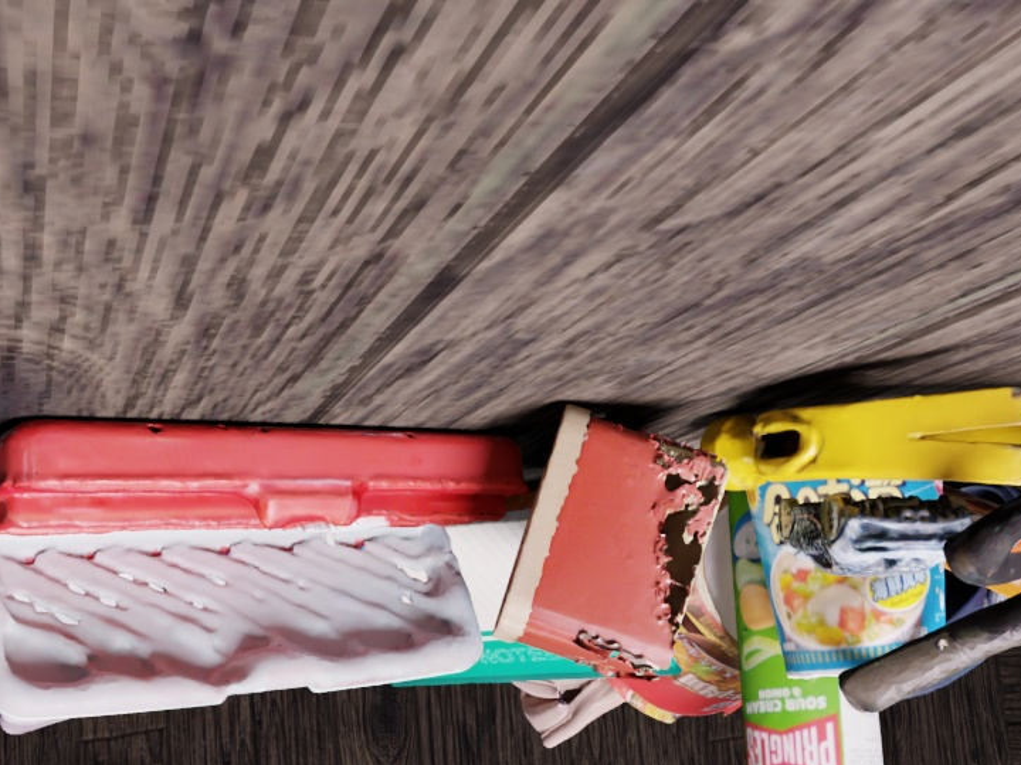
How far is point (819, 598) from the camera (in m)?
0.542
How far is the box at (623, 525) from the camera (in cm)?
52.5
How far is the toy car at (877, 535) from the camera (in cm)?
48.1
